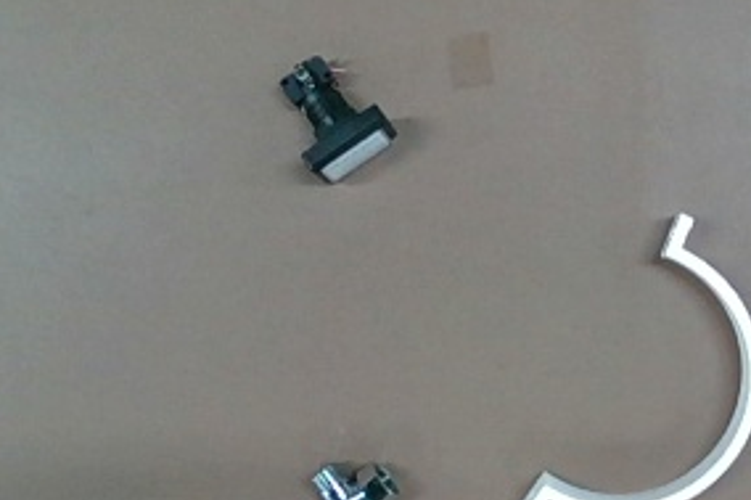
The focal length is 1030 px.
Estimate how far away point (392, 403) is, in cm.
59.8
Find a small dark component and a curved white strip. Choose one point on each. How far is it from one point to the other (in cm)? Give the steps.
Small dark component: pixel (350, 133), depth ≈ 56.1 cm
Curved white strip: pixel (548, 490), depth ≈ 58.5 cm
Difference in the image plane ≈ 22.6 cm
Depth difference = 58.5 - 56.1 = 2.4 cm
Distance = √(difference in the image plane² + depth difference²) = √(22.6² + 2.4²) = 22.7 cm
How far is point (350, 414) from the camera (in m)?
0.60
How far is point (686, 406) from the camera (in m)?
0.60
